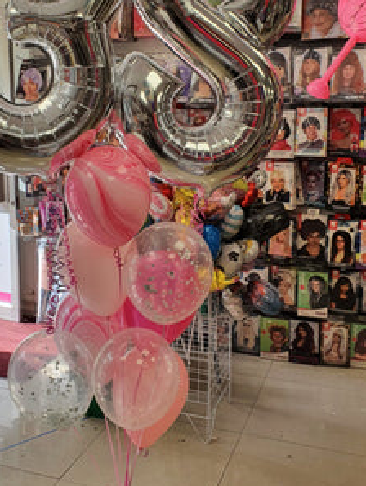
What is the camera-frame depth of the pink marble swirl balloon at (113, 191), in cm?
121.1
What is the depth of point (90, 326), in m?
1.576
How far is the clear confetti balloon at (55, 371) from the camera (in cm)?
152.4
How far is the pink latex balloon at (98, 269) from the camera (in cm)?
143.9
